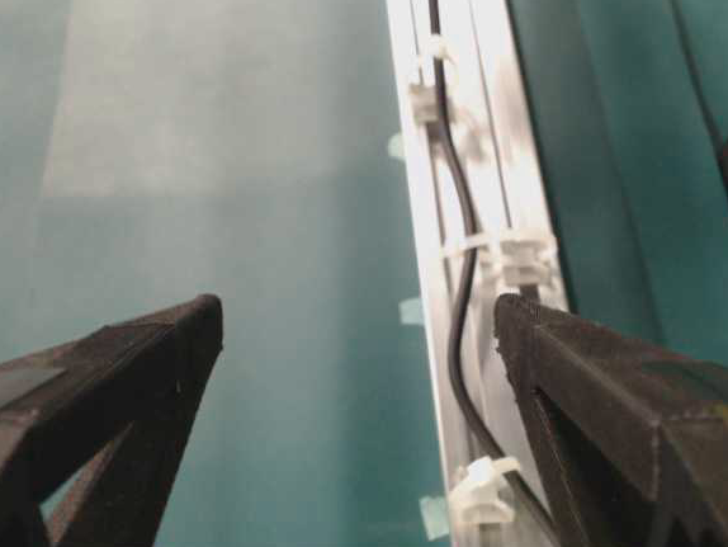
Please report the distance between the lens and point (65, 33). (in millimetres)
Estimated at 464 millimetres.

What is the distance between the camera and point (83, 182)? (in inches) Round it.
16 inches or so.

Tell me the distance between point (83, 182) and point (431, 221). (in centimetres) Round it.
They're about 18 centimetres apart.

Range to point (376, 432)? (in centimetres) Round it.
I'd estimate 35 centimetres.

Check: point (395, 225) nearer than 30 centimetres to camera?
No

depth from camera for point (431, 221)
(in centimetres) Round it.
It's about 37 centimetres away.

